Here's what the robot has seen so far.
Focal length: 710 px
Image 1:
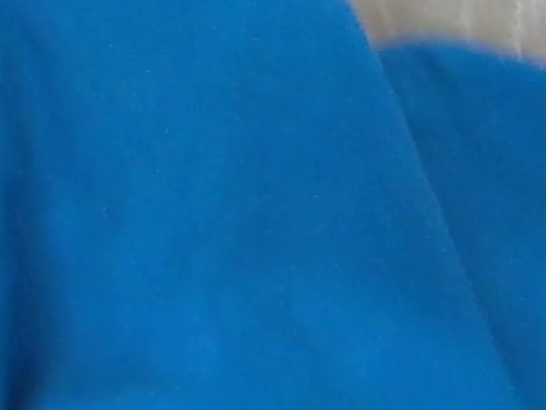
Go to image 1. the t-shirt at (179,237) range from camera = 19.4 cm
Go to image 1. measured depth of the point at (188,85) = 20.4 cm
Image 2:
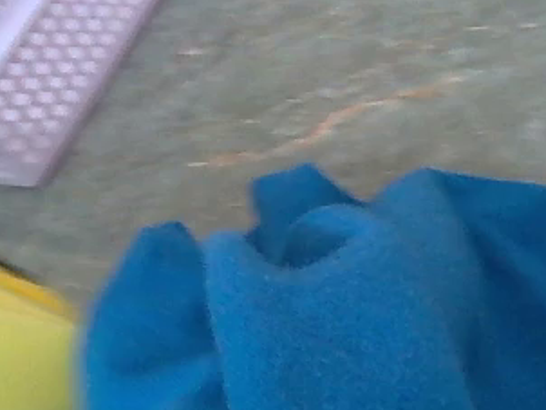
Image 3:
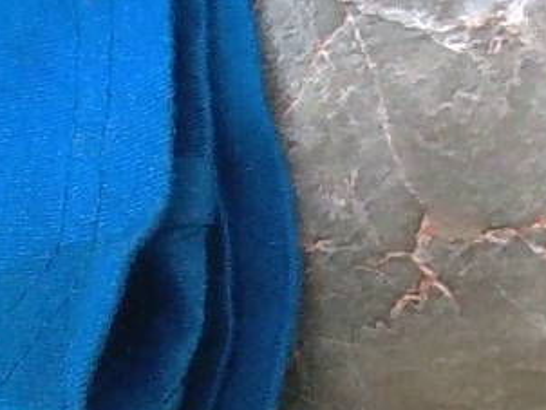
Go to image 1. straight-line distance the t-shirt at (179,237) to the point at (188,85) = 4.4 cm
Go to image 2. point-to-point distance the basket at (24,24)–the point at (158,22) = 11.7 cm
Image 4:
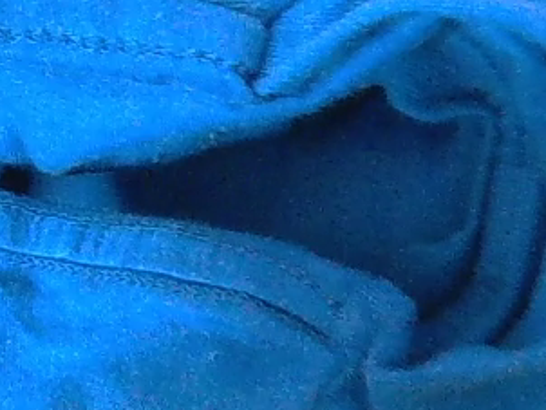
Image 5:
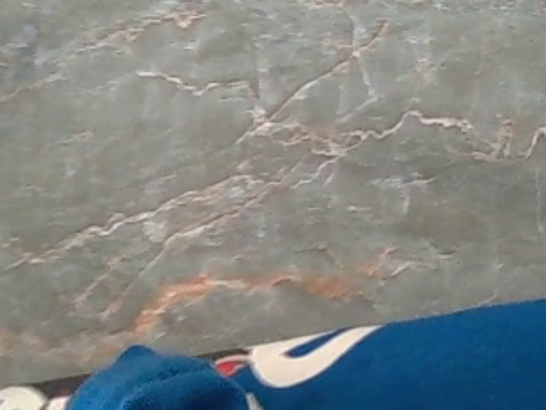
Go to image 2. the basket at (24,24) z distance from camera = 52.2 cm
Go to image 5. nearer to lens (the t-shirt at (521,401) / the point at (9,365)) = the t-shirt at (521,401)
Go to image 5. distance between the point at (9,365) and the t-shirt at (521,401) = 18.0 cm
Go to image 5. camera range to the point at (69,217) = 24.5 cm
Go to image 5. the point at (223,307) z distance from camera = 19.9 cm
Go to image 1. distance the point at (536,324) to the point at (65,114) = 15.1 cm
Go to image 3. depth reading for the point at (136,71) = 9.0 cm
